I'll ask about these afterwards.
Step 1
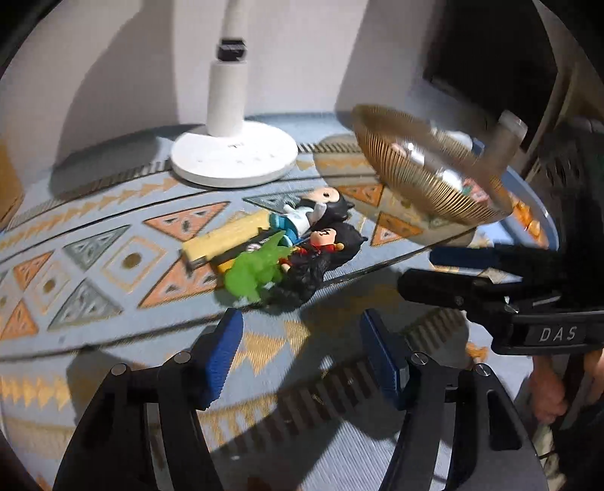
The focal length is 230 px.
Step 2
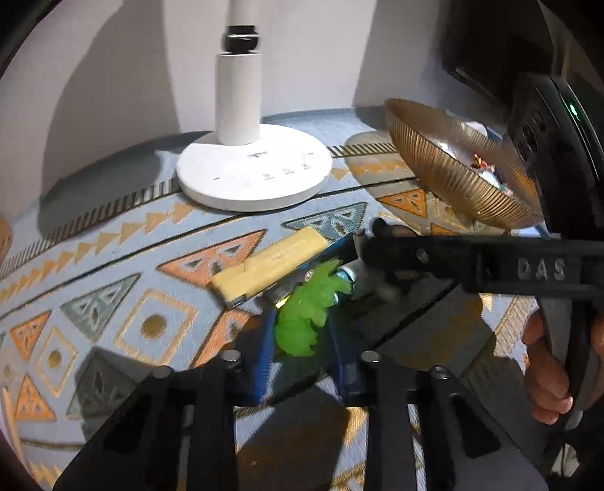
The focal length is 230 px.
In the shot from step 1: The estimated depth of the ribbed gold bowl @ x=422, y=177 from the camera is 190 mm.
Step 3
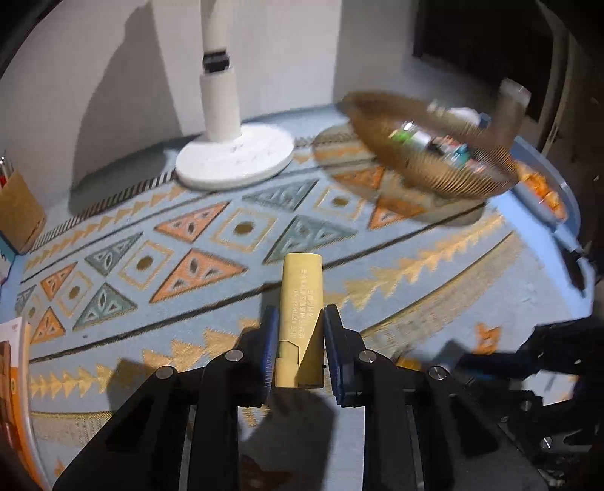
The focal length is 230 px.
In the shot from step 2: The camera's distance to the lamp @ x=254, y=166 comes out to 199 mm.
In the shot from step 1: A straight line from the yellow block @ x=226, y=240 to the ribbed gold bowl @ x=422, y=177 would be 184 mm long.
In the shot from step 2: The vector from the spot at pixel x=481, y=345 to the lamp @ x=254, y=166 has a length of 247 mm.
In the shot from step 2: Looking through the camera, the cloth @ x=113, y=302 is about 120 mm away.
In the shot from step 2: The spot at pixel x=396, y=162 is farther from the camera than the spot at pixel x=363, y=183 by 48 mm.
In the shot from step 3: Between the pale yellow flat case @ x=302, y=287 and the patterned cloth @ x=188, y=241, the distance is 127 mm.
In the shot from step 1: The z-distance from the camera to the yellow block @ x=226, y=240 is 168 mm.
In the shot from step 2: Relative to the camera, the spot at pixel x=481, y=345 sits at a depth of 127 mm.
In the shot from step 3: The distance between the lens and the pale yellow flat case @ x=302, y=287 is 127 mm.
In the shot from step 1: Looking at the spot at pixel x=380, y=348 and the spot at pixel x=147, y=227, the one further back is the spot at pixel x=147, y=227.
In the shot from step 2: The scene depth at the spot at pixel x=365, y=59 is 263 mm.
